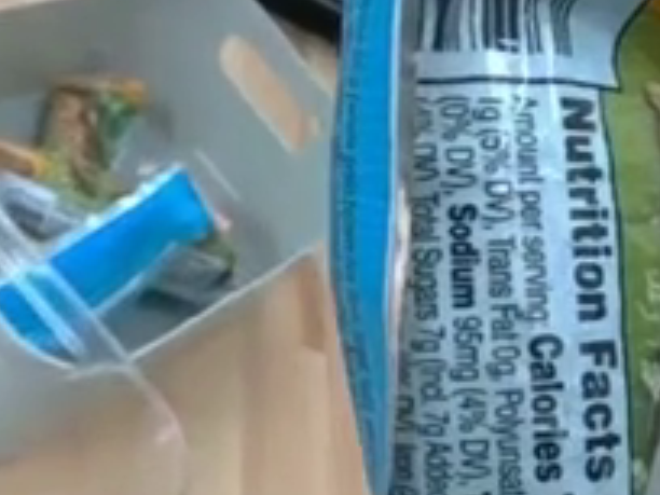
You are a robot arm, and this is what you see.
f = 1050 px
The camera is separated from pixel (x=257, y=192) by 46.0 centimetres.
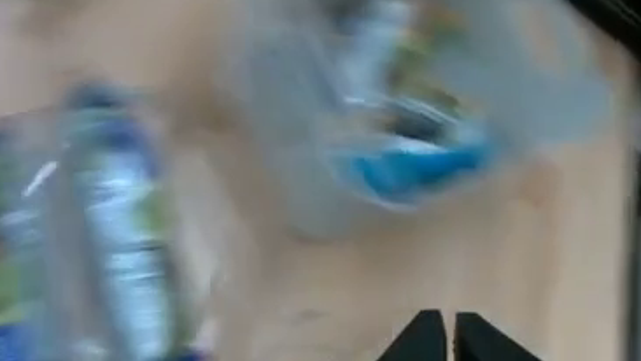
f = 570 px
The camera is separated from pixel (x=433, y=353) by 8.1 centimetres.
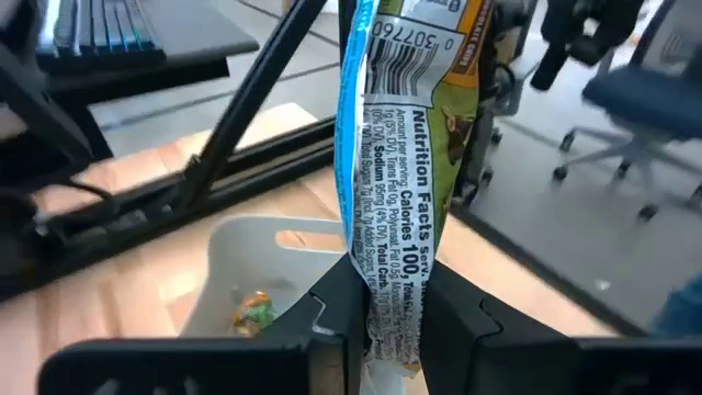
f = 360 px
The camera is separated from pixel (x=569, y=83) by 259.8 centimetres.
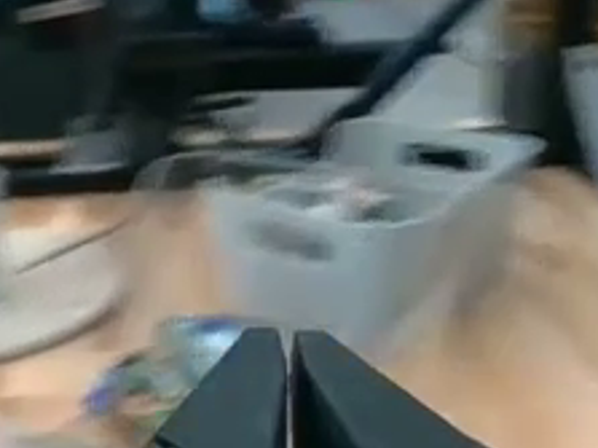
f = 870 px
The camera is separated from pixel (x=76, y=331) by 39.9 centimetres.
